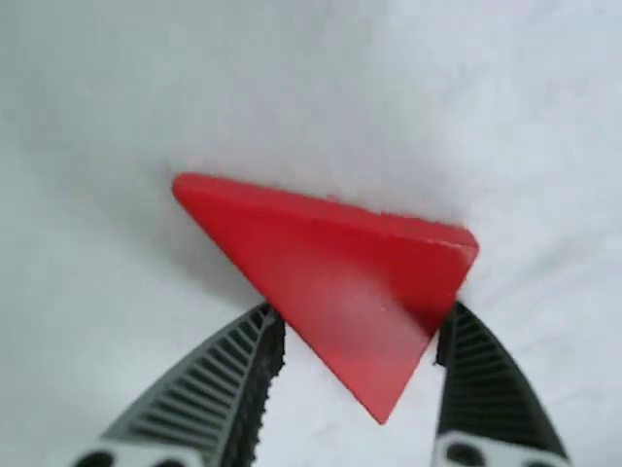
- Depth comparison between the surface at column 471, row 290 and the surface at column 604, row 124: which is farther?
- Looks like the surface at column 471, row 290.
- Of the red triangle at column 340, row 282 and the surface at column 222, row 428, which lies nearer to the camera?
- The surface at column 222, row 428, it seems.
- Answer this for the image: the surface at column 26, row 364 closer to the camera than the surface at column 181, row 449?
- No
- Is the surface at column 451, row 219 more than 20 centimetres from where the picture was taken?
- No
